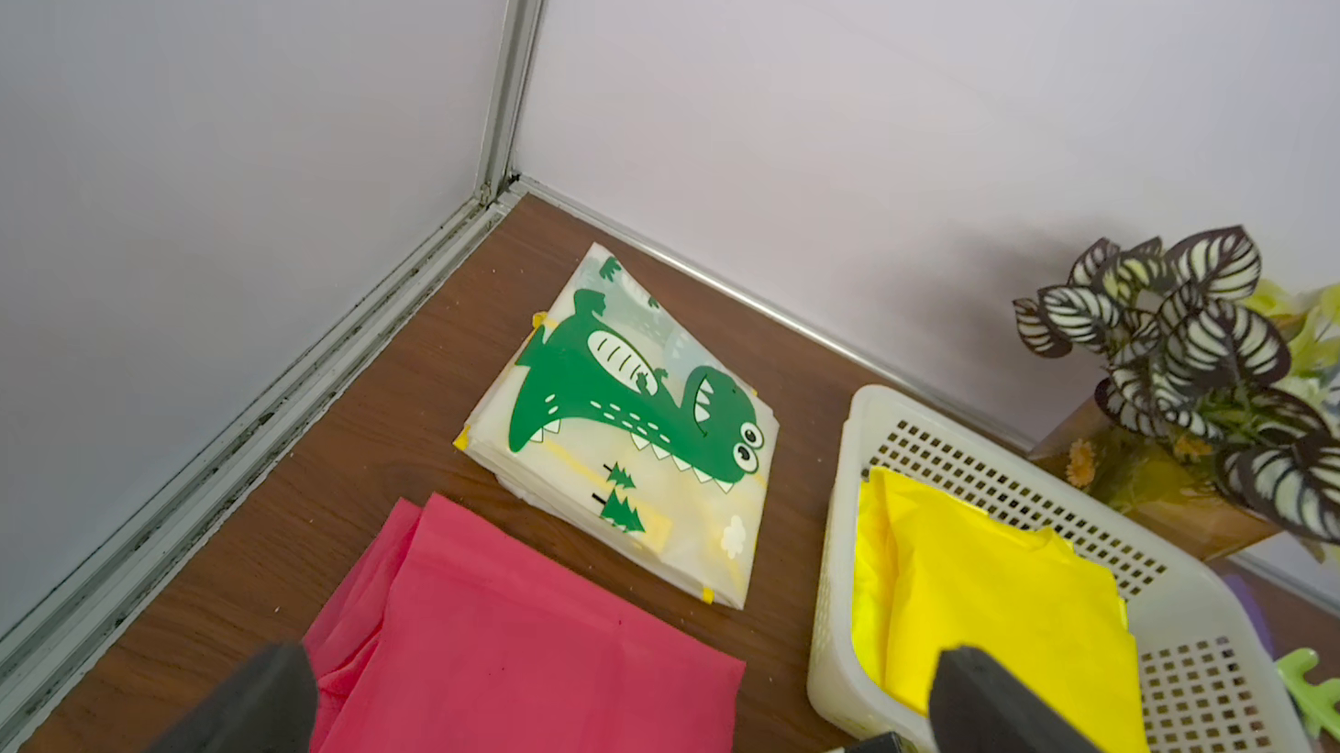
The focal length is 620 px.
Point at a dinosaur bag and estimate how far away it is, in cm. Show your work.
Location: (615, 427)
Opposite edges: (522, 347), (763, 506)
Size in pixels = sqrt((763 - 522)^2 + (506 - 347)^2) = 289 px
Physical size ≈ 22.6 cm
Depth = focal length * physical size / size in pixels = 620 * 22.6 / 289 = 48.5 cm
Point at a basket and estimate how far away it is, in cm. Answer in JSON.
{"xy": [1221, 714], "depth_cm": 46.0}
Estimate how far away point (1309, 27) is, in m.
0.48
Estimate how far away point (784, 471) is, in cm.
57.4
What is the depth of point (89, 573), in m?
0.37
